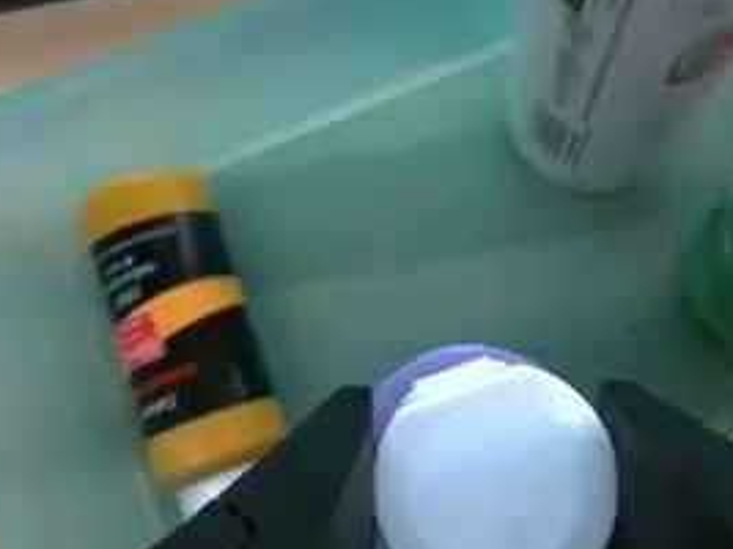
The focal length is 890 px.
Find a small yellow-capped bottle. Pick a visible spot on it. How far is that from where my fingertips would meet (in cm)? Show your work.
Where the fingertips would meet: pixel (499, 414), depth ~ 10.9 cm
Small yellow-capped bottle: pixel (177, 319), depth ~ 21.3 cm
Ahead = object depth - fingertip depth = 21.3 - 10.9 = 10.4 cm
Right of the fingertips ~ -6.7 cm
Down from the fingertips ~ -0.5 cm
Total distance = sqrt(ahead**2 + right**2 + down**2) = sqrt(10.4**2 + (-6.7)**2 + (-0.5)**2) = 12.4 cm
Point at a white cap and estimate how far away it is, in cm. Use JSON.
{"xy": [476, 489], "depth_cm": 9.5}
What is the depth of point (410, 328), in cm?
24.4
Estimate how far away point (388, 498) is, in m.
0.095
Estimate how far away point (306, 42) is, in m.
0.222
